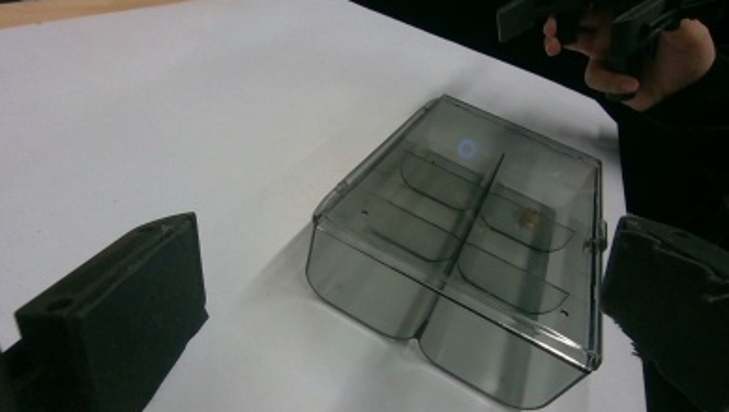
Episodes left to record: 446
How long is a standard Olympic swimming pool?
50 metres
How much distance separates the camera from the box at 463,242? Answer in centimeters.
Approx. 23 cm.
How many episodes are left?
446 episodes
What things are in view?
A transparent divided box, a white table, black gripper fingers, a hand
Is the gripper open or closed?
The gripper is open.
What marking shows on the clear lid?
A small bluish ring
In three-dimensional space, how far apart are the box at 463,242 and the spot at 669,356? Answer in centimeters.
Approx. 16 cm.
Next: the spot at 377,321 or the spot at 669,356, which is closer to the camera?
The spot at 669,356.
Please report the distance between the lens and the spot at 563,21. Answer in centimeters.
Approx. 34 cm.
